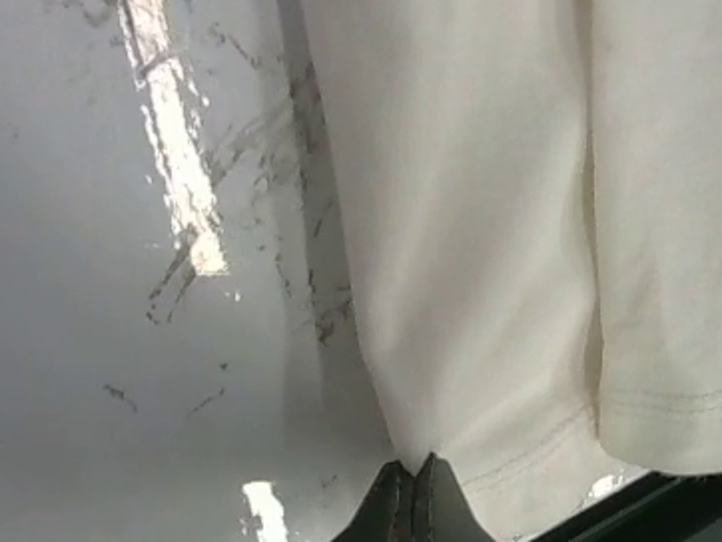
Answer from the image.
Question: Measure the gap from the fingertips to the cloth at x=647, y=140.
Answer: 77 mm.

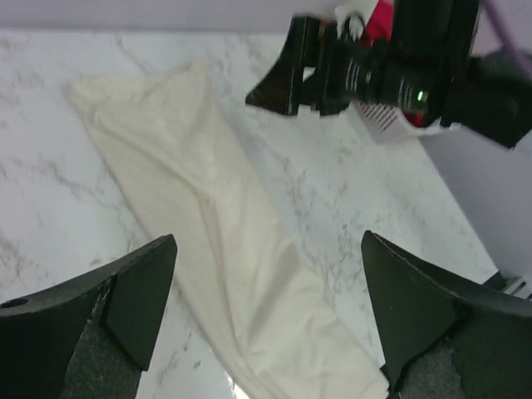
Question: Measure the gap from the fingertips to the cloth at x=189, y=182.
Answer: 384 mm.

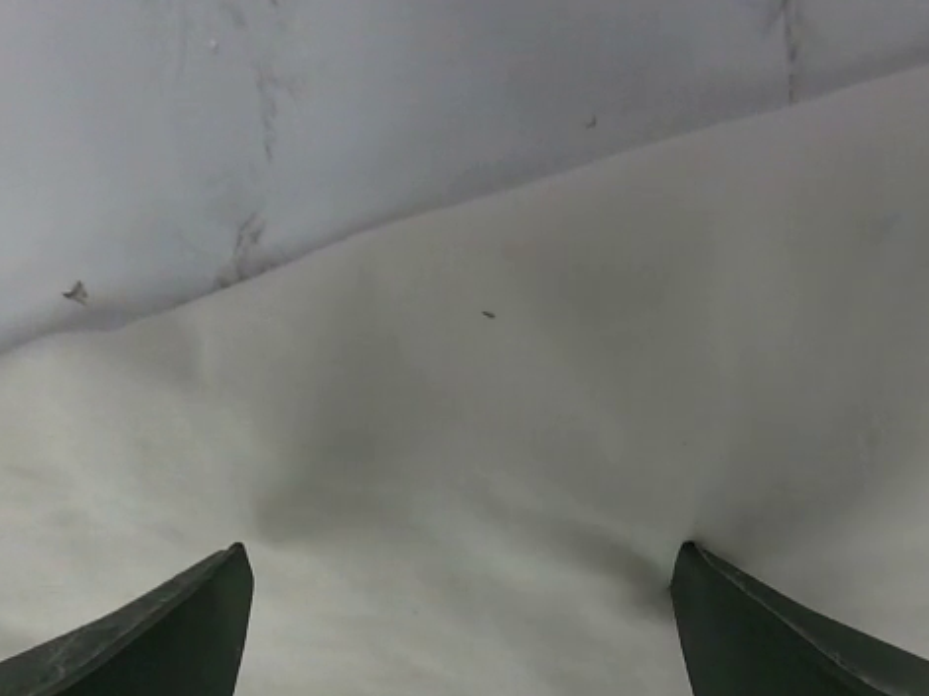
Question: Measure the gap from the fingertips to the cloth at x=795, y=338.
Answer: 74 mm.

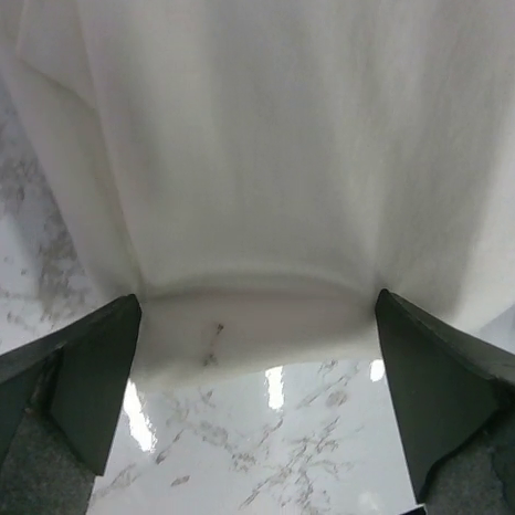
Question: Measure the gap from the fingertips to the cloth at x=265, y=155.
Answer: 51 mm.

